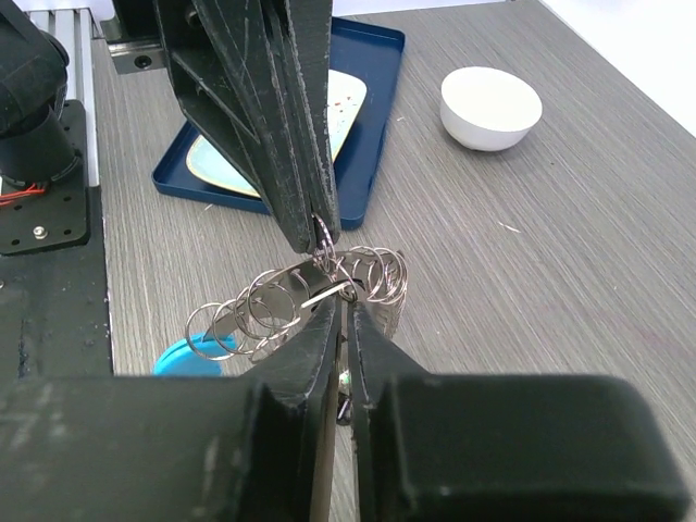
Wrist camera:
Query: Camera distance of the white bowl?
A: 19 inches
B: 41 inches
Result: A
Query: check: width of the white bowl < 9 inches?
A: Yes
B: No
Result: A
Query: Find the depth of the blue tray.
A: 23 inches
B: 13 inches
Result: A
